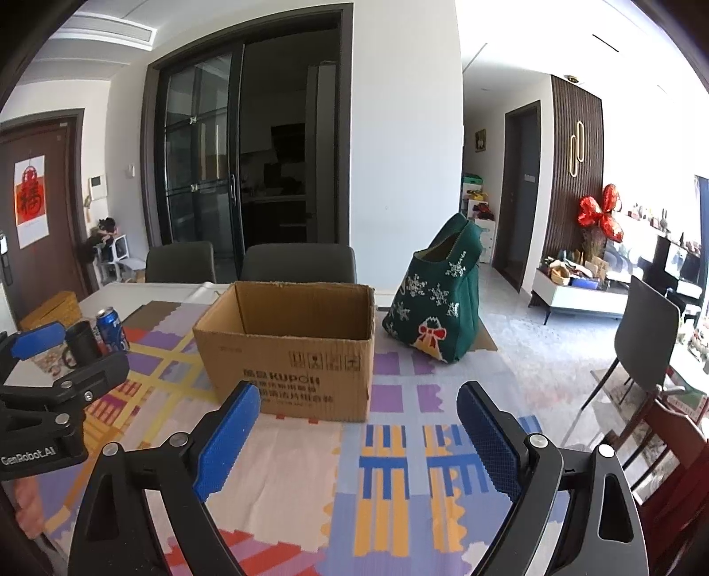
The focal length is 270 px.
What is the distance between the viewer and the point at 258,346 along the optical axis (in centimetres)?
30.1

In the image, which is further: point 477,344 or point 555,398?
point 555,398

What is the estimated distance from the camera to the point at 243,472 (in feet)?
0.903

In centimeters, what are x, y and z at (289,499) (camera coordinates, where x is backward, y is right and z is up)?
(-25.1, -8.0, -22.5)

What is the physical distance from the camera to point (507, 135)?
2.532 meters

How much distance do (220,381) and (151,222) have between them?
195.1cm

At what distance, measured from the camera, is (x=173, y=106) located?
3.970 feet

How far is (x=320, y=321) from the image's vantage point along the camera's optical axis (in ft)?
1.469

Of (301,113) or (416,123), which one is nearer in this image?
(416,123)

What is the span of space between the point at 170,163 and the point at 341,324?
197.0 cm

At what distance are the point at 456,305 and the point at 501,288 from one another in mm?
2643

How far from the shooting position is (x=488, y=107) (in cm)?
277.9

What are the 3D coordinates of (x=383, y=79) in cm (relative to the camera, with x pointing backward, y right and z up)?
(-106.4, 12.8, 117.7)

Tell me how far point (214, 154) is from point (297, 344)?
5.754ft

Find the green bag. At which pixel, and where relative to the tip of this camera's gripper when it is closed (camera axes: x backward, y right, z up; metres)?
(437, 310), offset (-0.321, 0.132, 0.027)

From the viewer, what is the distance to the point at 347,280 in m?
0.817

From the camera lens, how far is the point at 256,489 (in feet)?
0.842

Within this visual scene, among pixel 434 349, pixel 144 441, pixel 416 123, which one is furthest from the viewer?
pixel 416 123
